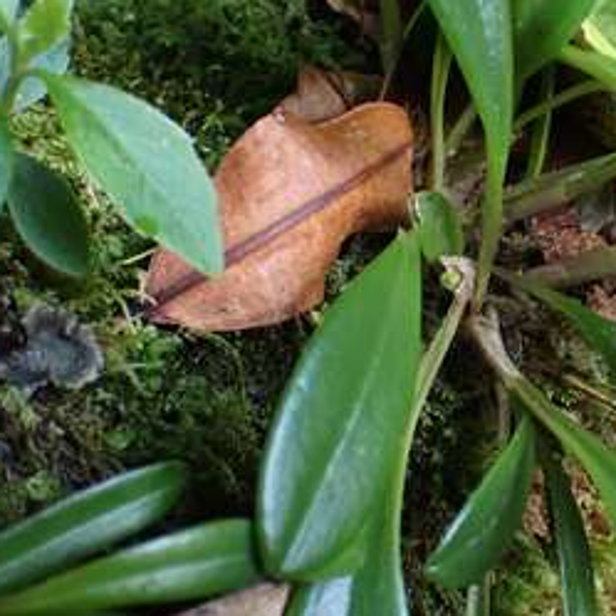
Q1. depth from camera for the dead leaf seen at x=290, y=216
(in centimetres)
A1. 39.1 cm

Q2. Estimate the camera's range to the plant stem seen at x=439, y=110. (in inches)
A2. 16.7 in

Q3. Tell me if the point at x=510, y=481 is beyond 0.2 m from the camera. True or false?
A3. true

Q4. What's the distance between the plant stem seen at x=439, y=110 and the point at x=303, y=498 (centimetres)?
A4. 11.7 cm

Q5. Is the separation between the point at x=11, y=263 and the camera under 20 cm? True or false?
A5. false

